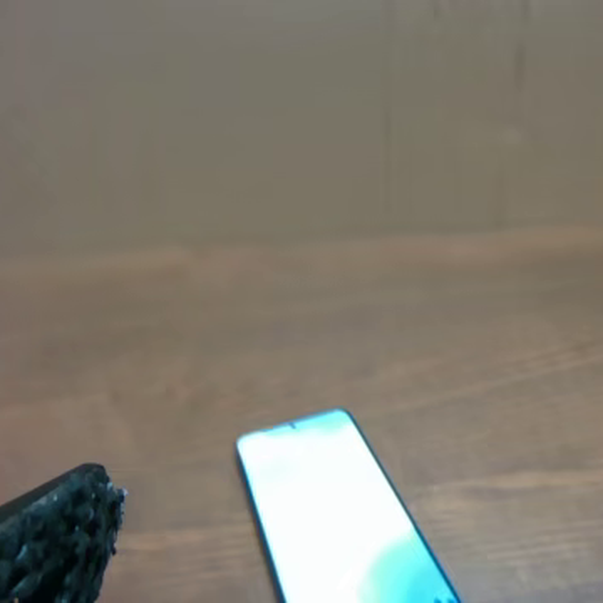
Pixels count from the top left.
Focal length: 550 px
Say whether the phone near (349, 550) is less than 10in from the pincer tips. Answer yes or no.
yes
